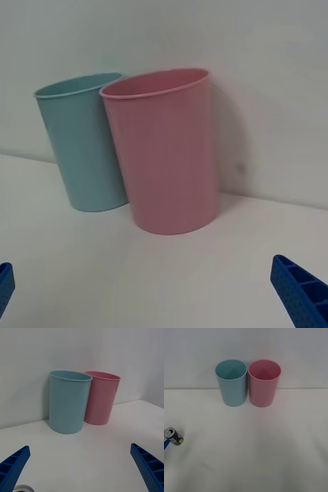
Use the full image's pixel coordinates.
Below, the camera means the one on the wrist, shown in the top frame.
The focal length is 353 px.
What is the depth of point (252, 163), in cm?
57.8
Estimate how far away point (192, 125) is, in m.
0.474
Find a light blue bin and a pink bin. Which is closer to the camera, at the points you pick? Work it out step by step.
Light blue bin: pixel (85, 151), depth ≈ 59.3 cm
Pink bin: pixel (166, 154), depth ≈ 48.3 cm
Depths: 48.3 < 59.3
Closer to the camera: pink bin
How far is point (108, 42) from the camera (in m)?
0.645
